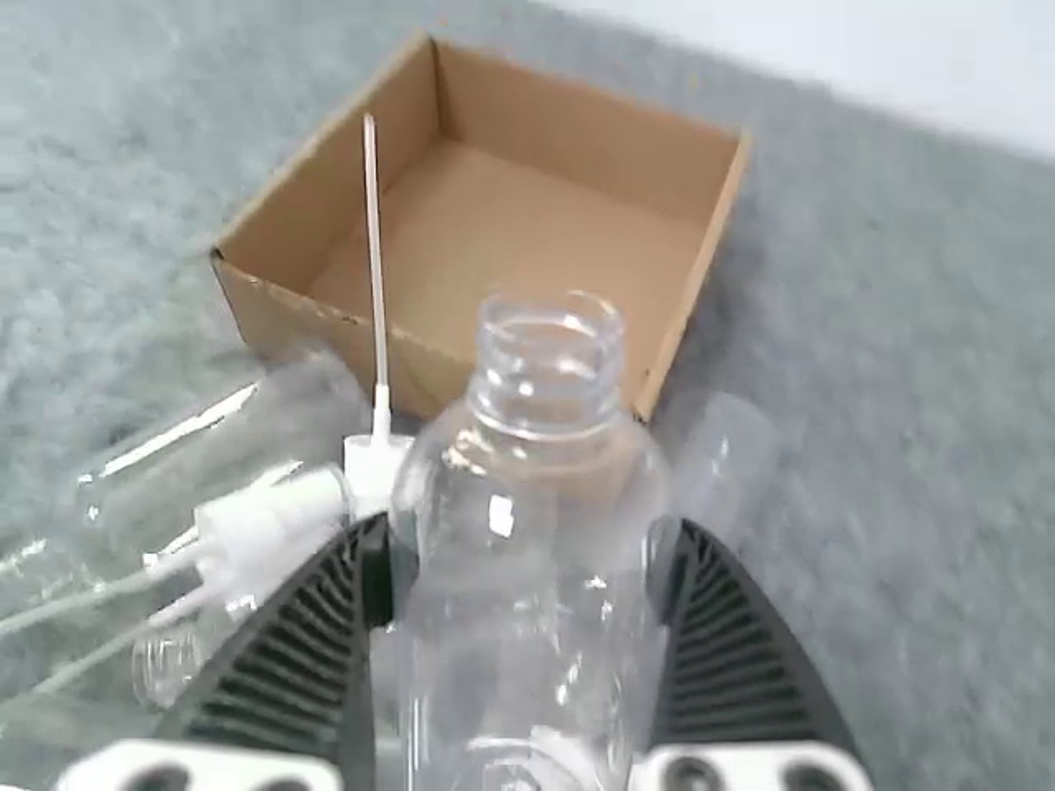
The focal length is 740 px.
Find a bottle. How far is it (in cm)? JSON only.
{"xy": [536, 528], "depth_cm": 11.6}
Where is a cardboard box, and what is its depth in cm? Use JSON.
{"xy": [529, 182], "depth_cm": 35.4}
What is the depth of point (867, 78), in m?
0.416
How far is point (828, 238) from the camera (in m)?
0.355
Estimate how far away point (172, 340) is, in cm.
28.6
